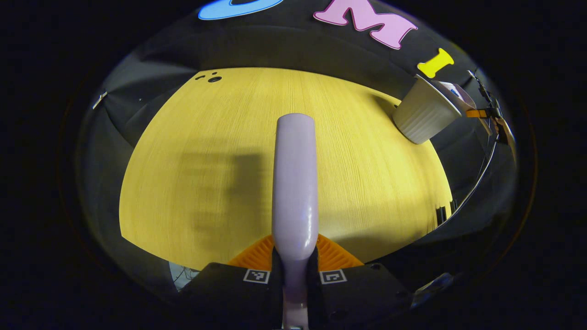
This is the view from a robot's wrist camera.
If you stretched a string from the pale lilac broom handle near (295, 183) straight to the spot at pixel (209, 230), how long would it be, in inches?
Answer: I get 7 inches.
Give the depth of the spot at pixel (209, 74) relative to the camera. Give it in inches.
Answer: 16 inches or so.
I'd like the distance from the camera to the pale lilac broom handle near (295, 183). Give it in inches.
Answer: 4 inches.
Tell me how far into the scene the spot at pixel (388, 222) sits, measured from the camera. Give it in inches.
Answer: Maybe 9 inches.
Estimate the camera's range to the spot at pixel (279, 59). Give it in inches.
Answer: I'd say 17 inches.
